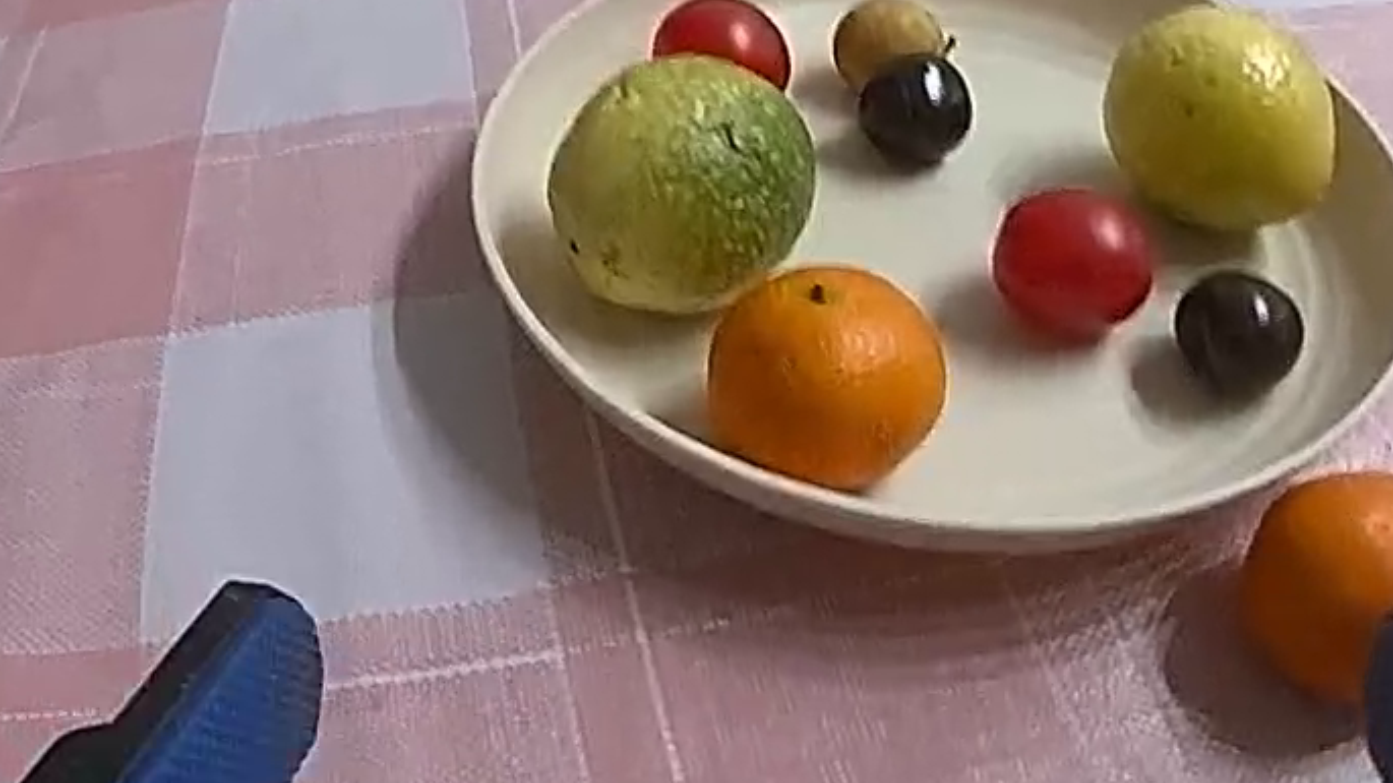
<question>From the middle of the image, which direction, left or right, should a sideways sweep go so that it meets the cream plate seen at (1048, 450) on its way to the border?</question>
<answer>Right</answer>
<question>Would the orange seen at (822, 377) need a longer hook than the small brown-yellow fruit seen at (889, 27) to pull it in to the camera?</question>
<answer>No</answer>
